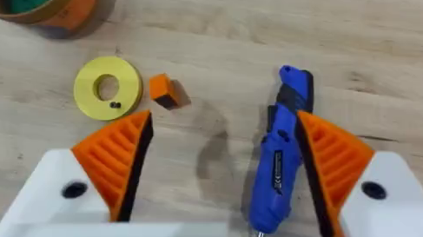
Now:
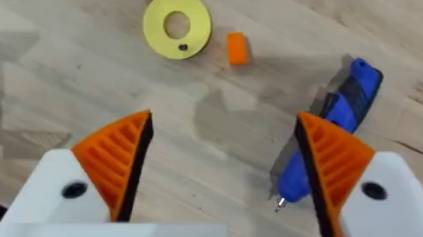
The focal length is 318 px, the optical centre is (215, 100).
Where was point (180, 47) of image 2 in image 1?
[112, 105]
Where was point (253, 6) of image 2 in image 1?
[174, 51]
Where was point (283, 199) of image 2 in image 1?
[260, 233]
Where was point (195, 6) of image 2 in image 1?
[121, 66]
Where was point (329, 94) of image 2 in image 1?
[269, 107]
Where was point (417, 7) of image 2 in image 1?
[320, 9]
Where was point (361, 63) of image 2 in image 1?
[287, 69]
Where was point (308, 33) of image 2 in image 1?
[232, 59]
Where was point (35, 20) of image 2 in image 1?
out of view
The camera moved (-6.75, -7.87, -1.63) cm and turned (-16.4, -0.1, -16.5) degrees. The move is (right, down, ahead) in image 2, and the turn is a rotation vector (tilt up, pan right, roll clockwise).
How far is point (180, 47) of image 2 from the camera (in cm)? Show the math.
In image 1: (112, 105)
Lens distortion: small
With the camera's turn undone = (112, 105) rotated by (16.4, 0.1, 16.5) degrees = (124, -19)
Shift in y = -19 - 47 = -66 px
Pixels from centre = -19 - 100 = -119 px
Depth = (focal length * move down - pixels from centre * move ahead) / shift = (318 * (-7.87) - (-119) * (-1.63)) / (-66) = (-2502.66 - 193.97) / (-66) = -2696.63 / (-66) = 40.9 cm
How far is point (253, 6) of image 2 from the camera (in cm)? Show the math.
In image 1: (174, 51)
Lens distortion: small
With the camera's turn undone = (174, 51) rotated by (16.4, 0.1, 16.5) degrees = (202, -59)
Shift in y = -59 - 6 = -65 px
Pixels from centre = -59 - 100 = -159 px
Depth = (focal length * move down - pixels from centre * move ahead) / shift = (318 * (-7.87) - (-159) * (-1.63)) / (-65) = (-2502.66 - 259.17) / (-65) = -2761.83 / (-65) = 42.5 cm
